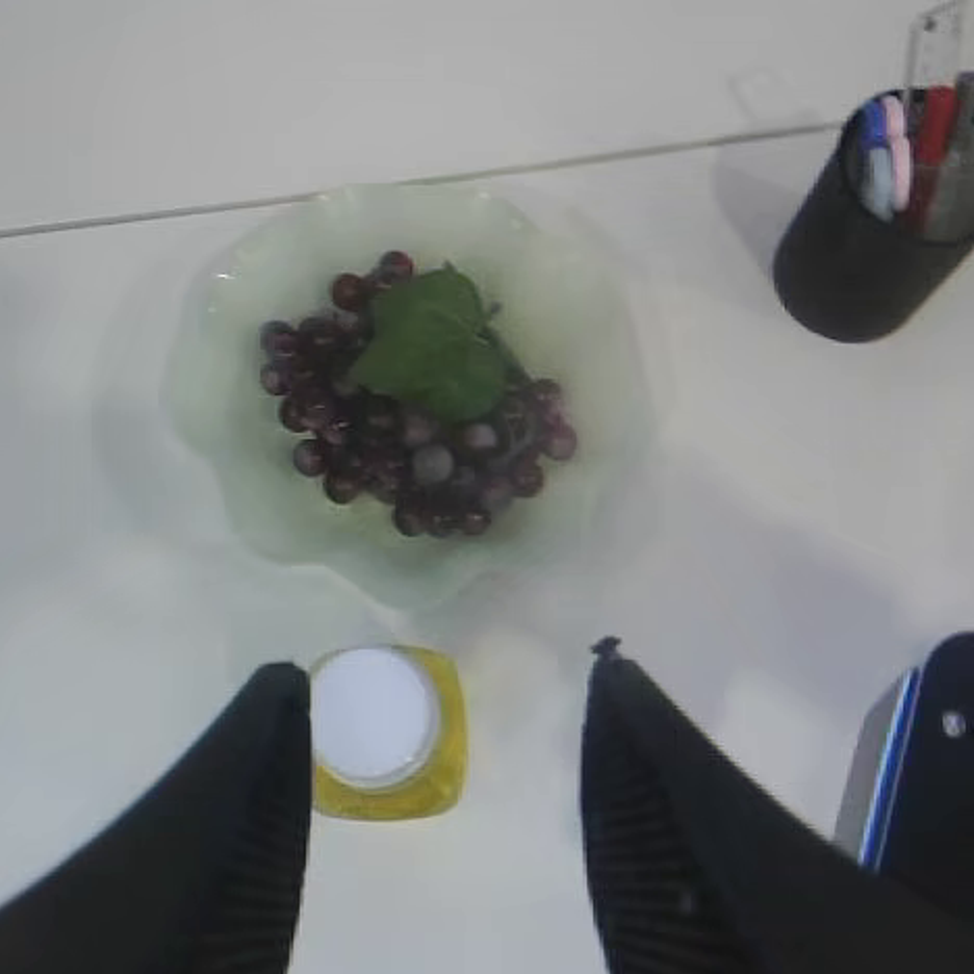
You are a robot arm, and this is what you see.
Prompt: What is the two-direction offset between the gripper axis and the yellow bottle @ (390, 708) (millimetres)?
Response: left: 13 millimetres, down: 99 millimetres

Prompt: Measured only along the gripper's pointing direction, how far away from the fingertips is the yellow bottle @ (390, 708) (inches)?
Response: 5.9 inches

